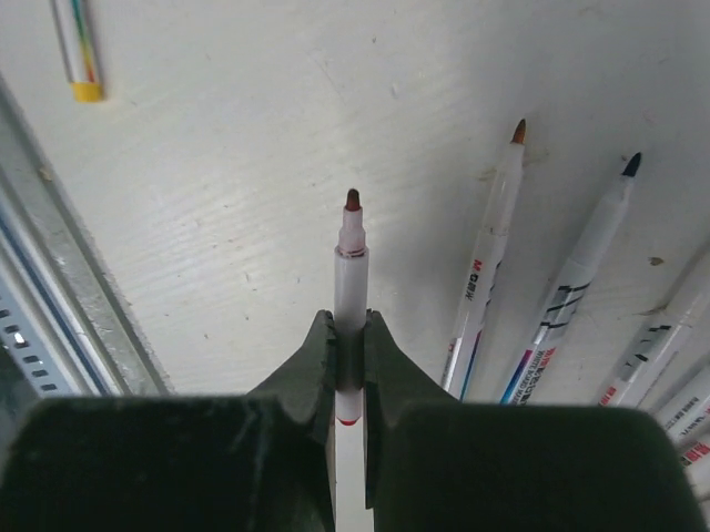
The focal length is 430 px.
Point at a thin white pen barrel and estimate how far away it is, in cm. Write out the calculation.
Pixel: (70, 36)
Edges: (60, 44), (90, 38)
Size in the image = sqrt((90 - 60)^2 + (44 - 38)^2) = 31 px
True size: about 1.2 cm
Distance from the camera = focal length * true size / size in the image = 430 * 1.2 / 31 = 16.6 cm
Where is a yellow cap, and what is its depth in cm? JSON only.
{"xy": [87, 93], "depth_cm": 17.3}
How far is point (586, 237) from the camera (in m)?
0.14
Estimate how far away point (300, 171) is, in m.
0.17
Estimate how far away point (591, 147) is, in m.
0.13
